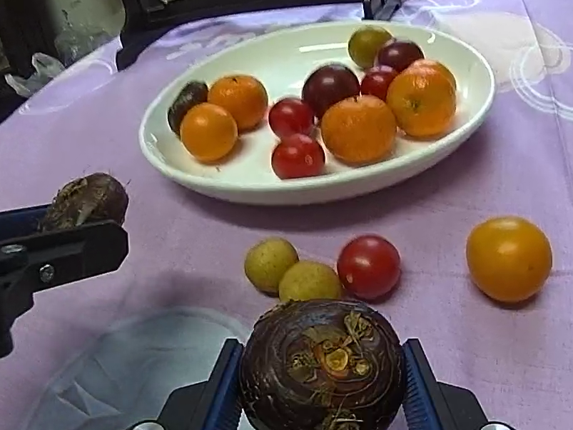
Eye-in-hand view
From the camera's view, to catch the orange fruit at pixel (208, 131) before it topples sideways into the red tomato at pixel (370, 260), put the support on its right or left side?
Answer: right
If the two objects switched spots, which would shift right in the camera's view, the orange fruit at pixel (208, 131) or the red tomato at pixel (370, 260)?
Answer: the orange fruit
